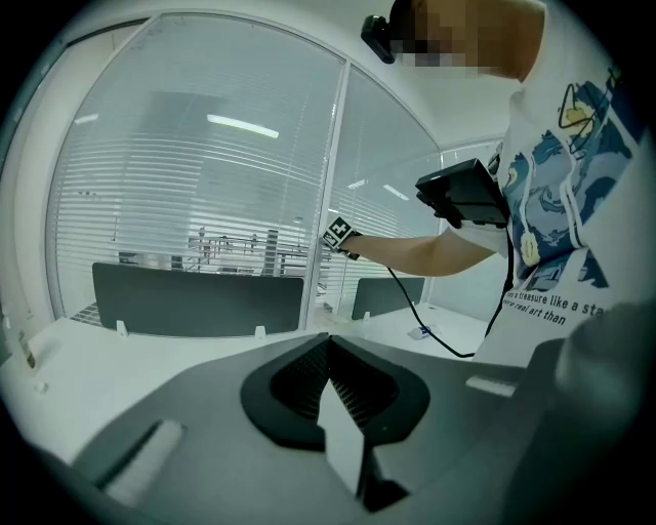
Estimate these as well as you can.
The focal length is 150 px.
<question>Find which of the point at (436, 165) and the blinds at (204, 195) lies farther from the camera.</question>
<answer>point at (436, 165)</answer>
<question>Find which of the point at (355, 264) and the point at (426, 319) lies farther from the camera.</question>
<answer>point at (426, 319)</answer>
<question>Find which of the point at (386, 225) and the point at (249, 213) lies farther from the camera.</question>
<answer>point at (386, 225)</answer>
<question>Find which of the point at (273, 253) and the point at (359, 320) lies farther from the camera.</question>
<answer>point at (359, 320)</answer>
<question>What's the 3D distance the point at (436, 165) to the point at (426, 319)? Report lengths in cm.</question>
<answer>136.8</answer>
